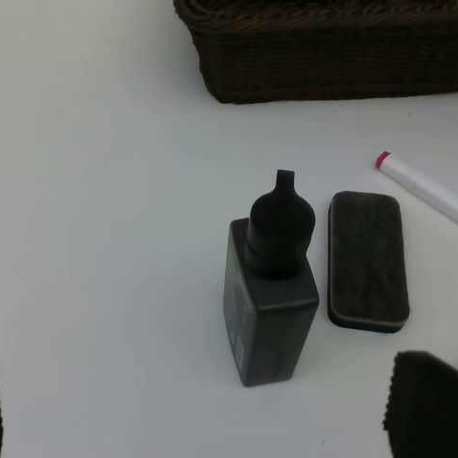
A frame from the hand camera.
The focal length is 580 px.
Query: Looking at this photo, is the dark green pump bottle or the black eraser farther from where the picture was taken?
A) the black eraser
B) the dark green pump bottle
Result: A)
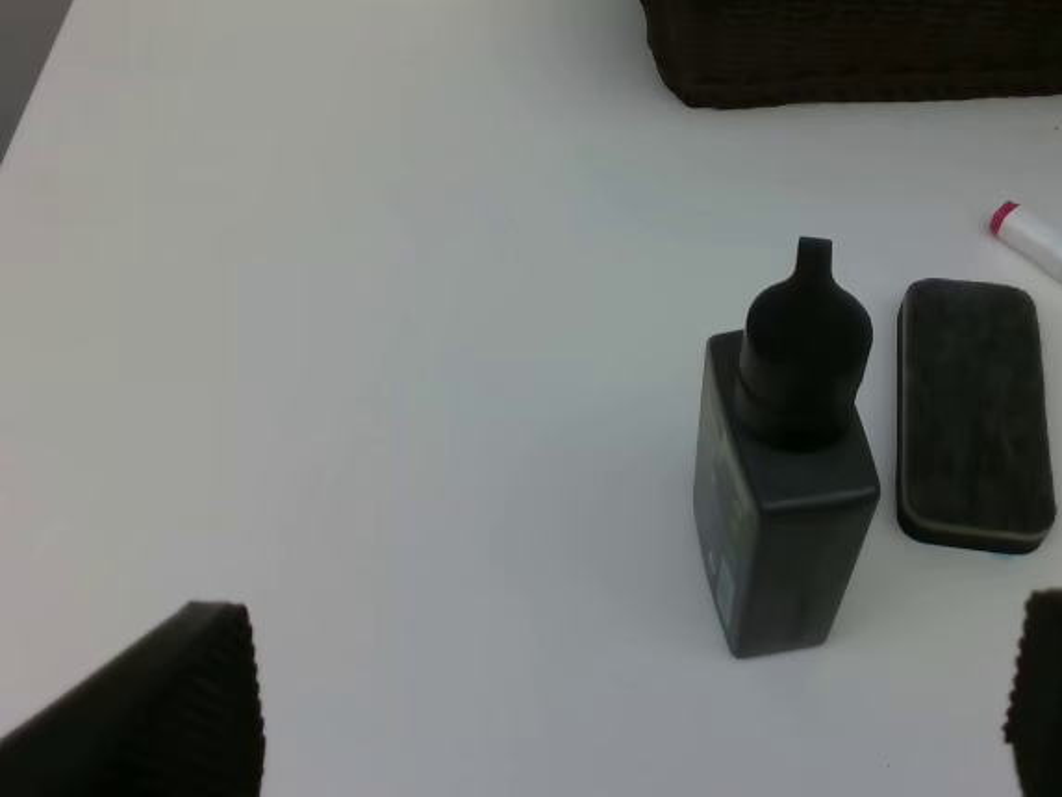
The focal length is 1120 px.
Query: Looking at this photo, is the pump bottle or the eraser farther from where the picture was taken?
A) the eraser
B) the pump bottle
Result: A)
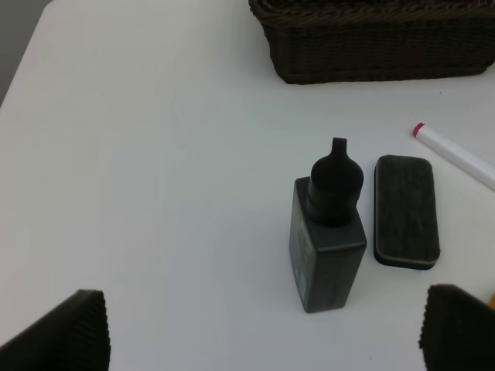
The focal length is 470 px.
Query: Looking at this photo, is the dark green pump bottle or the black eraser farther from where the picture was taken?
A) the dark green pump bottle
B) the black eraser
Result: B)
